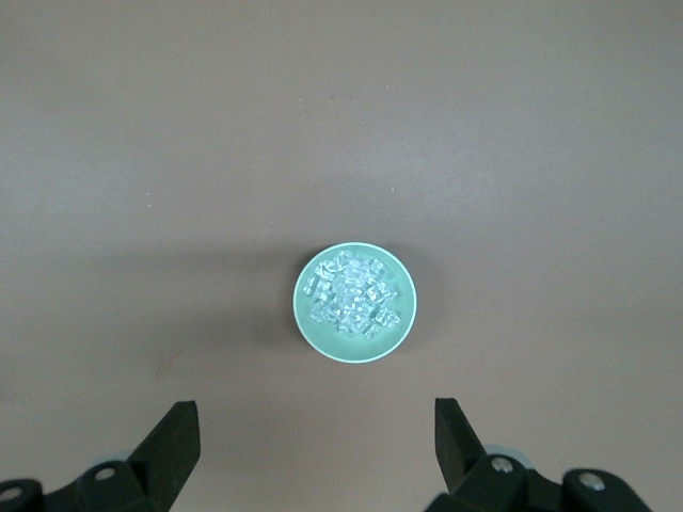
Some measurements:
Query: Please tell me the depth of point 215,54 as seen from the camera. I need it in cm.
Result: ~47.6 cm
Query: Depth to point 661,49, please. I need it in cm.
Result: ~46.0 cm
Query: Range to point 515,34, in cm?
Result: ~46.3 cm
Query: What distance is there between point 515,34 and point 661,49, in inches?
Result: ~6.4 in
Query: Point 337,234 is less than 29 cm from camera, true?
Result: no
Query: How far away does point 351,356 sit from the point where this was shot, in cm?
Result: ~46.7 cm
